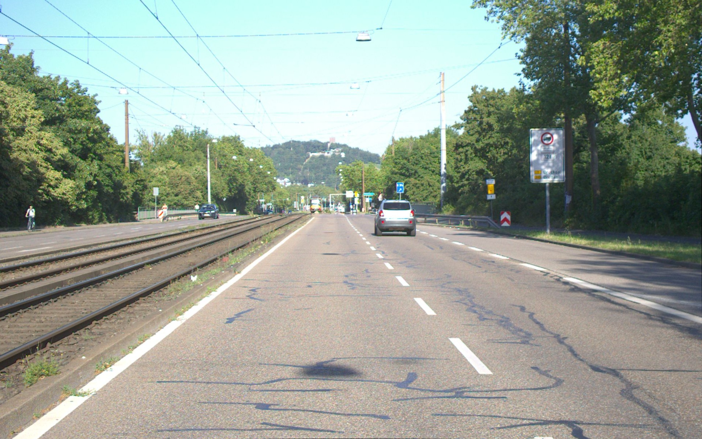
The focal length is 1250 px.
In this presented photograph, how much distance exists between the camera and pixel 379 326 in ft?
52.0

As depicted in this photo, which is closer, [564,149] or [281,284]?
[281,284]

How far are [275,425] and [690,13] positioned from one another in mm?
33896

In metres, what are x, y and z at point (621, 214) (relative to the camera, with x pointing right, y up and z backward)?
(13.17, 0.03, -60.59)

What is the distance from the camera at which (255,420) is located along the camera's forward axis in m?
8.84

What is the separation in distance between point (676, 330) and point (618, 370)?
4.26 metres

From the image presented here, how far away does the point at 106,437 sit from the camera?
827cm

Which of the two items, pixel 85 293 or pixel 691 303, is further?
pixel 85 293

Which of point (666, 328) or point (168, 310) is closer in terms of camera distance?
point (666, 328)

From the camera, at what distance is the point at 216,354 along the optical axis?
12772mm

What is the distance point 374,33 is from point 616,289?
84.0 ft

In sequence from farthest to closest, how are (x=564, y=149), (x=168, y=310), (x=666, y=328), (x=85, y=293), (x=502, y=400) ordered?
(x=564, y=149)
(x=85, y=293)
(x=168, y=310)
(x=666, y=328)
(x=502, y=400)

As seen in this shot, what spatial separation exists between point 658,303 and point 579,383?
9598mm

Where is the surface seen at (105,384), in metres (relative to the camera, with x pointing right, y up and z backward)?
(-2.05, -1.42, -10.55)

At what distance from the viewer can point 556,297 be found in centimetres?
2114

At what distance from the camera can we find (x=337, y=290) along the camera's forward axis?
22432 mm

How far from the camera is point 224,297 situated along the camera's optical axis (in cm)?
2034

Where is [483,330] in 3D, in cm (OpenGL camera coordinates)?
(166, -141, -1537)

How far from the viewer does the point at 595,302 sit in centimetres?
2016

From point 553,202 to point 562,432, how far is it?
6708 cm

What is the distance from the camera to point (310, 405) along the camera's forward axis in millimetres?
9593

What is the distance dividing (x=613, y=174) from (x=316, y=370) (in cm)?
5502

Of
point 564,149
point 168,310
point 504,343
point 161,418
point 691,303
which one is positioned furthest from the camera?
point 564,149
